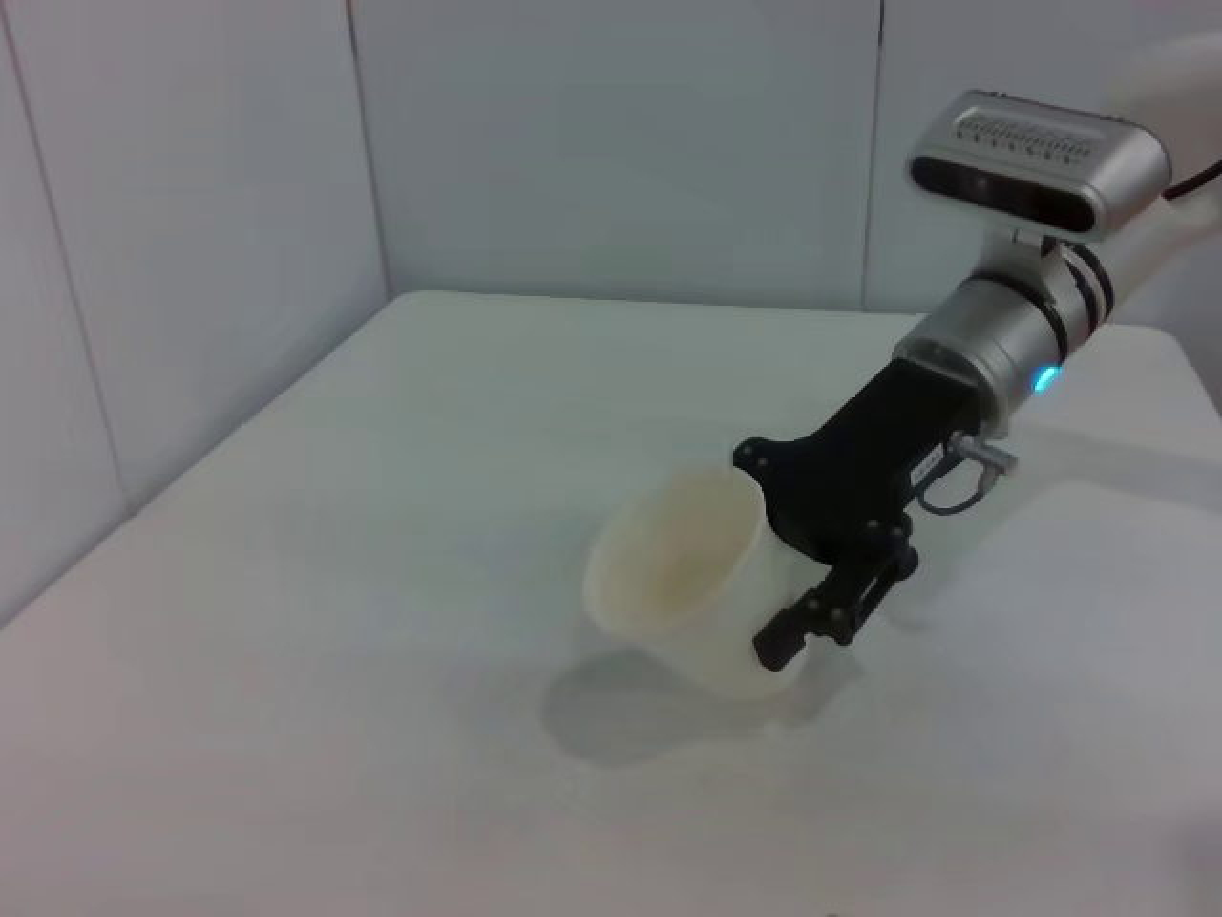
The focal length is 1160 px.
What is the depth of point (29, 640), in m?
0.524
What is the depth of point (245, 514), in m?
0.621
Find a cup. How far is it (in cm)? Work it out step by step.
Position in the image: (690, 572)
Edge pixels: (664, 666), (762, 493)
Size in the image = sqrt((762 - 664)**2 + (666 - 493)**2) = 199 px
True size ~ 7.6 cm
Distance from the camera = focal length * true size / size in the image = 1160 * 7.6 / 199 = 44.3 cm
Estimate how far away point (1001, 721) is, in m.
0.466
